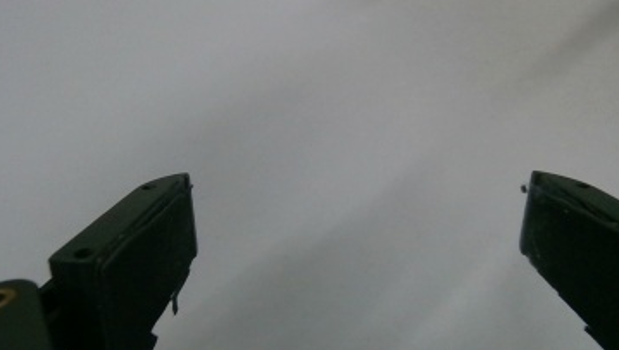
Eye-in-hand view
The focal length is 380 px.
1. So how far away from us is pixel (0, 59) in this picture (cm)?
19.1
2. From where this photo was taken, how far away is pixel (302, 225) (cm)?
14.5
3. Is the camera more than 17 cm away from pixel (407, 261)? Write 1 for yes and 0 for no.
0
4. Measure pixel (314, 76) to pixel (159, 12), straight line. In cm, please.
9.8
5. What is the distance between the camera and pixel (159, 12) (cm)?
20.6
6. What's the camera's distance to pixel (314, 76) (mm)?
181
